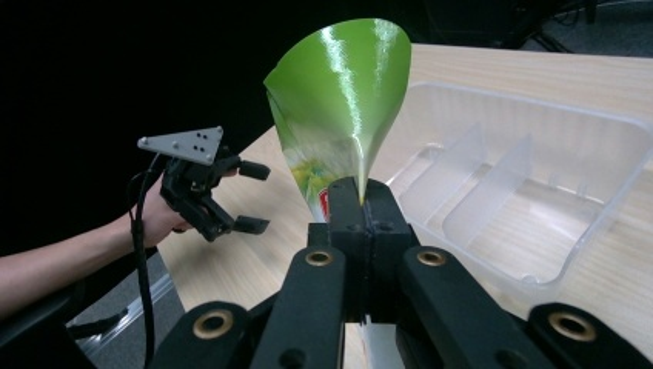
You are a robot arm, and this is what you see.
<question>Work out whether the surface at 179,149 or the surface at 572,17 is the more distant one.</question>
<answer>The surface at 572,17</answer>
<question>What's the z-distance of the surface at 227,232 from the camera?</question>
<answer>Approximately 14.9 inches</answer>
<question>Verify: the surface at 330,252 has smaller depth from the camera than the grey three-cornered plate at 185,143. (yes/no)</question>
<answer>Yes</answer>
<question>How far from the surface at 330,252 is the grey three-cornered plate at 185,143?</question>
<answer>Approximately 12.1 inches</answer>
<question>Tell me the distance from the viewpoint to the surface at 285,33.</question>
<answer>Approximately 47.7 inches</answer>
<question>Let me know the depth of the surface at 629,297.</question>
<answer>Approximately 9.8 inches</answer>
<question>Find the distance between the surface at 142,194 and the camera.</question>
<answer>Approximately 14.6 inches</answer>
